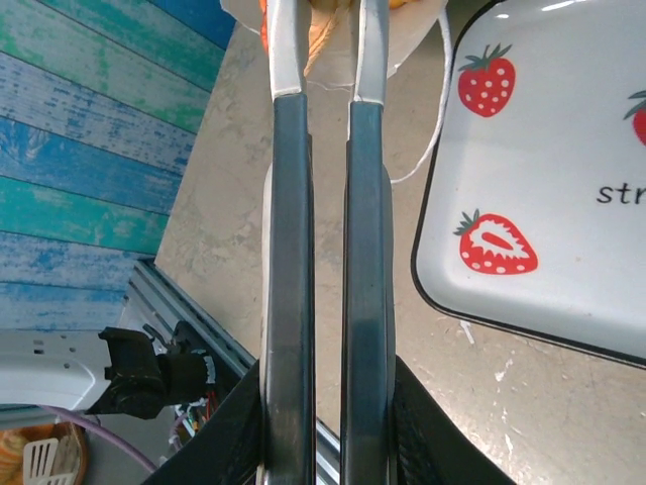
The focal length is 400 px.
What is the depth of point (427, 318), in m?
0.333
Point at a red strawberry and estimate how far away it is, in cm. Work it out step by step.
Pixel: (495, 248)
Opposite edges: (461, 236), (536, 255)
Span in pixels = sqrt((536 - 461)**2 + (255 - 236)**2) = 77 px
True span ~ 5.7 cm
Distance from the camera = focal length * true span / span in pixels = 400 * 5.7 / 77 = 29.6 cm
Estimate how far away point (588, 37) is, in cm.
28.3
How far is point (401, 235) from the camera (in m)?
0.364
